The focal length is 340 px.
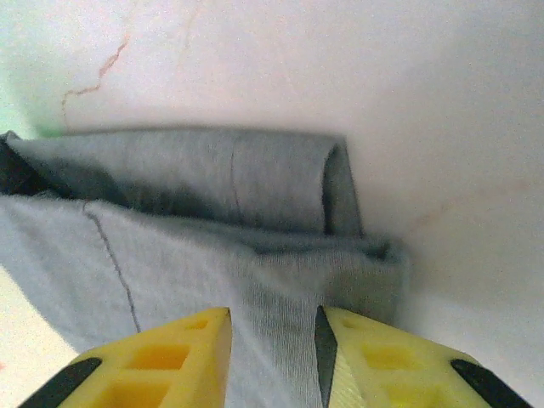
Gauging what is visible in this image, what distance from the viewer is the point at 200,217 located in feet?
0.389

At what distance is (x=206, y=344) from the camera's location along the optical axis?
69mm

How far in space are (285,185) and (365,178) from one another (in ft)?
0.076

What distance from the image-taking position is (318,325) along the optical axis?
0.091 metres

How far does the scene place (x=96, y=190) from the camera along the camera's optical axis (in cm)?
14.3

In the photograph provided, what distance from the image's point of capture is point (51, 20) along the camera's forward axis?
0.122 meters

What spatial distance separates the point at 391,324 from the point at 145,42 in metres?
0.107

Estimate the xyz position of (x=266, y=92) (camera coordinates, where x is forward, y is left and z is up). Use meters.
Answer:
(0.082, 0.001, 0.028)

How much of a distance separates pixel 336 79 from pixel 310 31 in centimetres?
1.1

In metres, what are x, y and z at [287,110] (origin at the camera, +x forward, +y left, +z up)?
(0.082, -0.004, 0.023)

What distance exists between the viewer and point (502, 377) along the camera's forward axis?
87mm

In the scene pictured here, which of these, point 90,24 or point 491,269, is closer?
point 491,269

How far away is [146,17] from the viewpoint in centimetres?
9.3

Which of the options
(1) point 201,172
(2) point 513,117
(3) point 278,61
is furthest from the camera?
(1) point 201,172

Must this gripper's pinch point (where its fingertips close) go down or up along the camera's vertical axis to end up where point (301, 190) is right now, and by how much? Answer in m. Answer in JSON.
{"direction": "up", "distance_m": 0.037}

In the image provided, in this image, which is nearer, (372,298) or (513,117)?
(513,117)

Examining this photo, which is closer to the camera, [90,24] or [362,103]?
[362,103]

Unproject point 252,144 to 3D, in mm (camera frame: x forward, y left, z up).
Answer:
(93, 5, 17)

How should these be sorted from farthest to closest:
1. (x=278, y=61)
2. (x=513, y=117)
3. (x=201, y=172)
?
(x=201, y=172) > (x=278, y=61) > (x=513, y=117)

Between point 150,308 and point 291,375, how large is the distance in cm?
6.3

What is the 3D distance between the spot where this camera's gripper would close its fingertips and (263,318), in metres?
0.006

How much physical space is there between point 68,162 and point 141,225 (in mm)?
59

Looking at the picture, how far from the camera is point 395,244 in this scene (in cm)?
8.5

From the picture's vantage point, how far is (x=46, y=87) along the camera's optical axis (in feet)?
0.503

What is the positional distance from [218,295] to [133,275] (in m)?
0.042

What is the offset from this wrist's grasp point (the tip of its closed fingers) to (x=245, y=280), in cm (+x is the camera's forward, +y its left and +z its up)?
(0.3, 0.9, 1.1)

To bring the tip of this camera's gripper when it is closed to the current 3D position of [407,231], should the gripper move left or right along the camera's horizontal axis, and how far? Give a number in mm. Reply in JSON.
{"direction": "right", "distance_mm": 32}
